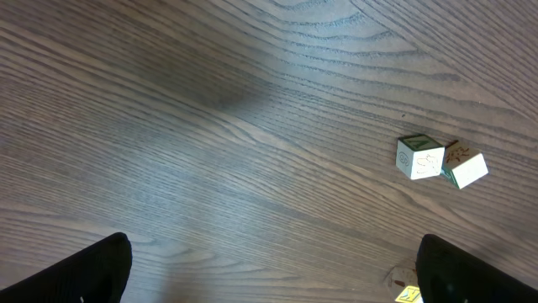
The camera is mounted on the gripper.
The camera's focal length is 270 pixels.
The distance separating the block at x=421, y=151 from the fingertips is 8.1 in.
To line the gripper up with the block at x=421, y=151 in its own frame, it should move 5.4 in to the right and 1.4 in down.
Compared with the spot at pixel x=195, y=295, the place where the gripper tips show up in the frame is higher.
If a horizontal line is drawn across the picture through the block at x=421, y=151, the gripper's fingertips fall below it.
